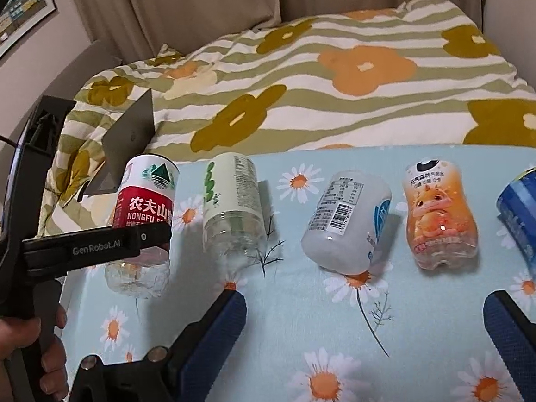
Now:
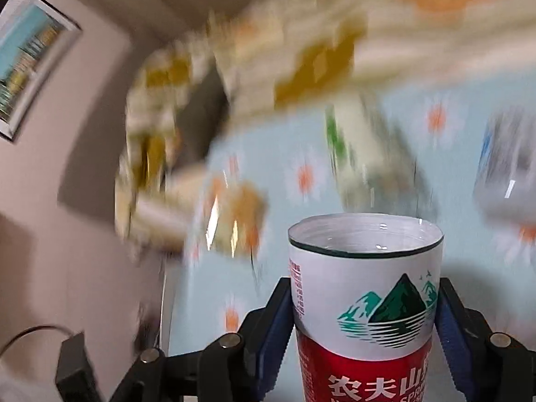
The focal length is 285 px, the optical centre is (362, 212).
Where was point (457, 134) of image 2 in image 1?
[311, 194]
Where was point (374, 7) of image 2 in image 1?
[298, 75]
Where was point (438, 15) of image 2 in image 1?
[351, 91]
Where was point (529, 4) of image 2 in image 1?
[438, 89]
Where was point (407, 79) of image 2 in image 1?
[303, 146]
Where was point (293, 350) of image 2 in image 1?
hidden
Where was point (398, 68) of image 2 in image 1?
[299, 136]
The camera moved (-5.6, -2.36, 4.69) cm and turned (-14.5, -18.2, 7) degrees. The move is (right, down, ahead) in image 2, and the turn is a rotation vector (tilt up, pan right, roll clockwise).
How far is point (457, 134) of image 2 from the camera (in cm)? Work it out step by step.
In image 1: (311, 194)
Lens distortion: too large to triangulate
Depth by eye ≈ 25.7 cm
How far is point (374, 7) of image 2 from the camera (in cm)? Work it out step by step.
In image 1: (298, 75)
Lens distortion: too large to triangulate
Depth by eye ≈ 62.3 cm
